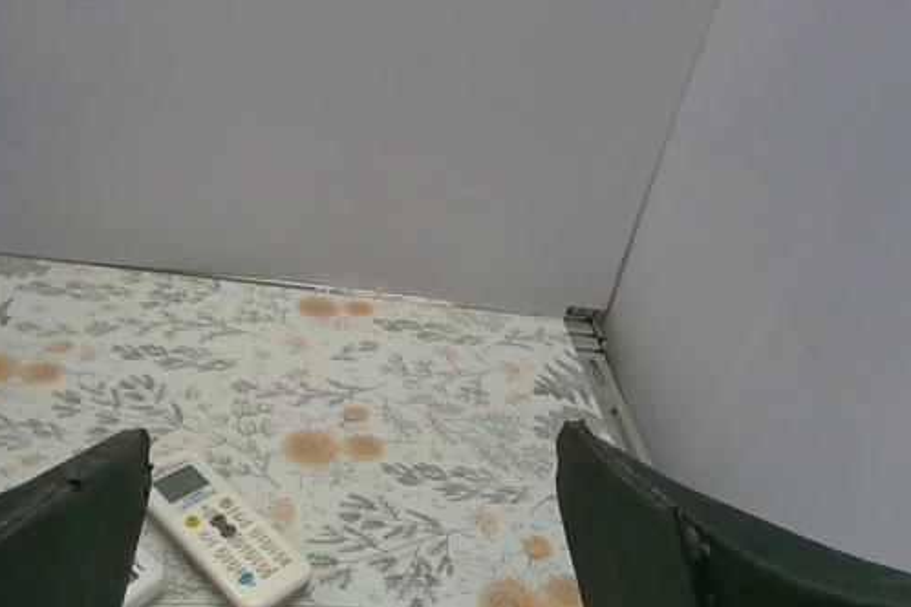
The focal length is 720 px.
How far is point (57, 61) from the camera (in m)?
0.633
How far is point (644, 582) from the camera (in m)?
0.104
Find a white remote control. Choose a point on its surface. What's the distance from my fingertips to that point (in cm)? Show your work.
Where the fingertips would meet: at (352, 446), depth ~ 14.9 cm
White remote control: at (231, 542), depth ~ 42.2 cm
Ahead = object depth - fingertip depth = 42.2 - 14.9 = 27.3 cm
Right of the fingertips ~ -7.4 cm
Down from the fingertips ~ 9.2 cm
Straight-line distance = sqrt(ahead**2 + right**2 + down**2) = sqrt(27.3**2 + (-7.4)**2 + 9.2**2) = 29.7 cm
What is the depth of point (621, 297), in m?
0.734
